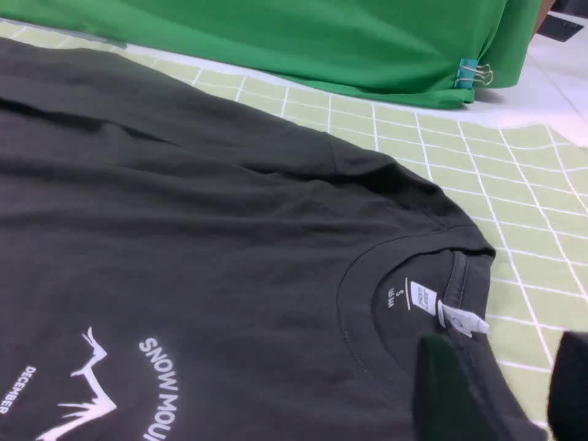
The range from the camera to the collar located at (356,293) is 357 millimeters.
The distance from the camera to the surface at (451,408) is 84 millimeters.
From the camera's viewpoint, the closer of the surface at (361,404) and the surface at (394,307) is the surface at (361,404).
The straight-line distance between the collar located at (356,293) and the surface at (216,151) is 190 millimeters.
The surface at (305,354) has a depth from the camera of 309 millimeters.
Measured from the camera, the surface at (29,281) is 316 millimeters away.
